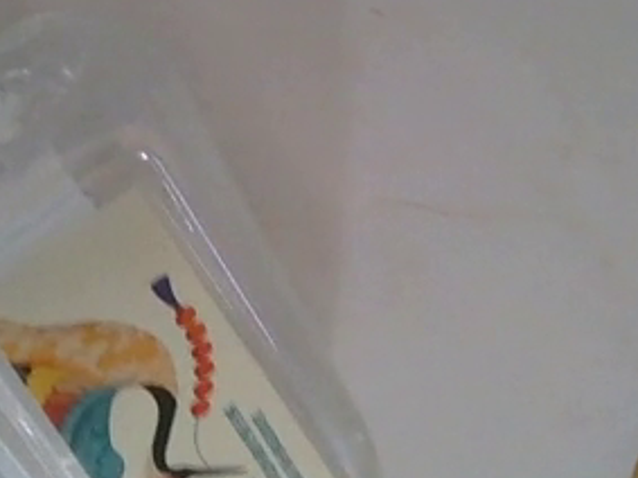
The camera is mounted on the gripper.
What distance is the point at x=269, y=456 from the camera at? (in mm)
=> 137
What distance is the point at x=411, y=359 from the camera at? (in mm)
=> 229
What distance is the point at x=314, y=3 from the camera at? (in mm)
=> 183
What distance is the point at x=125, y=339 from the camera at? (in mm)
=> 117
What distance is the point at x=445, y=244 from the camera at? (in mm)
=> 223
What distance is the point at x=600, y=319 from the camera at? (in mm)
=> 262
